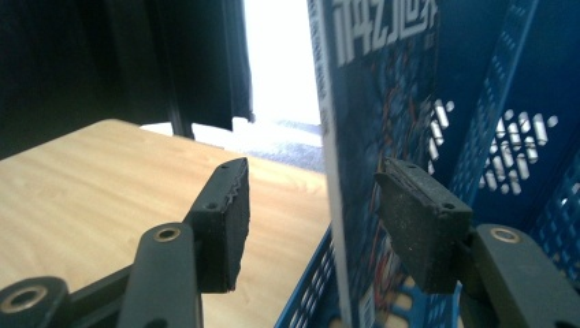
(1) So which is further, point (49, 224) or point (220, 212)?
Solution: point (49, 224)
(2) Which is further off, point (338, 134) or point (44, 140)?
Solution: point (44, 140)
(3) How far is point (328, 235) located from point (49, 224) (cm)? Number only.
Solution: 33.6
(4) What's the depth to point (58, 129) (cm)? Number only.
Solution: 117.0
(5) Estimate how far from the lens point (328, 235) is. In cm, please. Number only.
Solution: 21.1
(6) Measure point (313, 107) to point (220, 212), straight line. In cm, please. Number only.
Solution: 179.7
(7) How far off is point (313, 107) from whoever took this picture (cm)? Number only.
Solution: 182.2
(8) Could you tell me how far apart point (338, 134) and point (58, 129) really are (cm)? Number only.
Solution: 141.0
